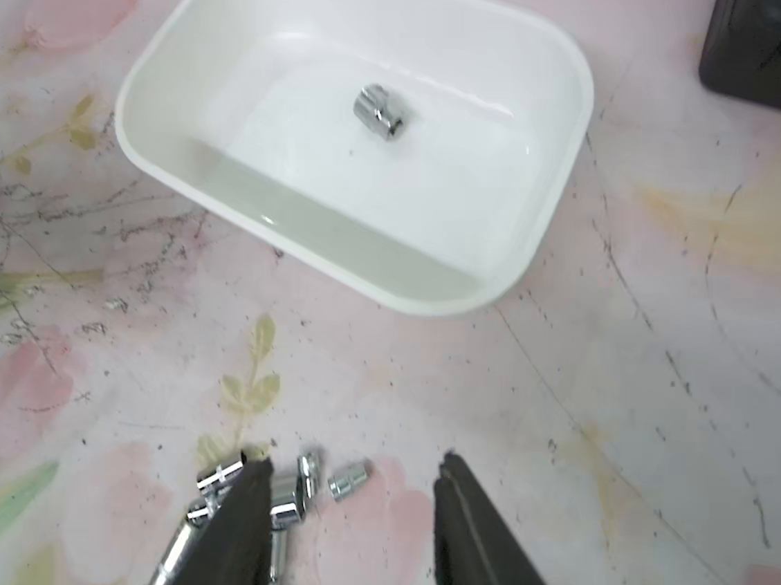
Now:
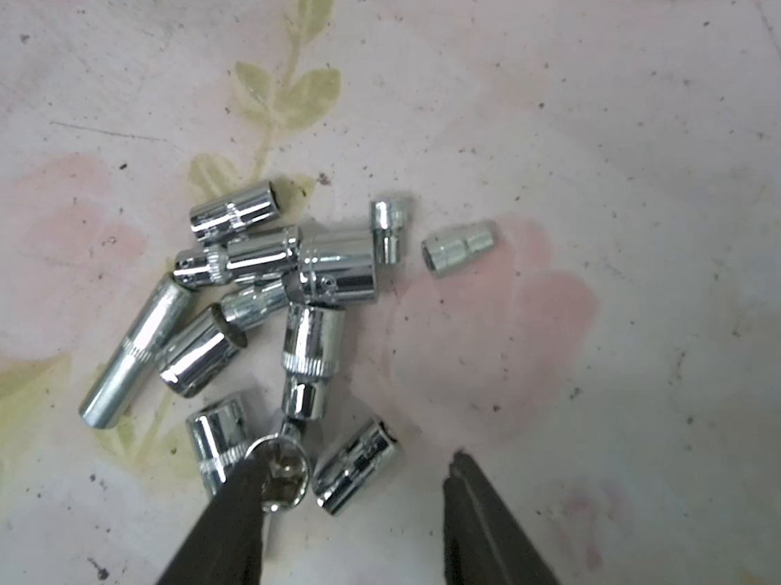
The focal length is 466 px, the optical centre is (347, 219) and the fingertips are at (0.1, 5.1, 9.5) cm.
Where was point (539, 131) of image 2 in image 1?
[391, 399]
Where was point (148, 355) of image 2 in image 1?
[173, 574]
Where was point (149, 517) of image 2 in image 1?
out of view
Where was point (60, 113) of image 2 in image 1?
[125, 417]
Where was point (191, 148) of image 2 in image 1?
[198, 431]
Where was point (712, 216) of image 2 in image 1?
[493, 442]
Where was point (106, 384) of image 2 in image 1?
out of view
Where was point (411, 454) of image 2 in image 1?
out of view
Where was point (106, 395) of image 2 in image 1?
out of view
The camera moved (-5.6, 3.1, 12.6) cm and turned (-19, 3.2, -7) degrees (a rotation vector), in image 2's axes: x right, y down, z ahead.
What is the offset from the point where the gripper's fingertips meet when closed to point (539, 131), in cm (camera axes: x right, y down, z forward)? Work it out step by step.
Same point in image 1: (391, 399)
Lens distortion: small
With the camera's turn undone = (391, 399) rotated by (19, -3.2, 7) degrees = (351, 238)
Disparity in x = 351 - 539 = -188 px
Pixels from centre = 351 - 347 = 4 px
Depth = (focal length * move right - pixels from centre * move ahead) / disparity = (466 * (-5.6) - 4 * 12.6) / (-188) = (-2609.6 - 50.4) / (-188) = -2660 / (-188) = 14.1 cm
Right of the camera ~ 5.8 cm
Down from the camera ~ -2.5 cm
From the fingertips = (right, down, depth) - fingertips = (5.8, -2.5, 14.1) - (0.1, 5.1, 9.5) = (5.7, -7.6, 4.6) cm
If I closed now, would that point be between the fingertips? no
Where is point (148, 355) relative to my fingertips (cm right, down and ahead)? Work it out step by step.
Same point in image 1: (173, 574)
Lens distortion: small
With the camera's turn undone = (173, 574) rotated by (19, -3.2, 7) degrees = (145, 358)
Disparity in x = 145 - 148 = -3 px, too small to triangulate
Depth ~ 13.7 cm
Right of the camera ~ -5.8 cm
Down from the camera ~ 3.7 cm
From the fingertips = (right, down, depth) - fingertips = (-5.8, 3.7, 13.7) - (0.1, 5.1, 9.5) = (-5.9, -1.4, 4.2) cm
If I closed now, would that point be between the fingertips? no
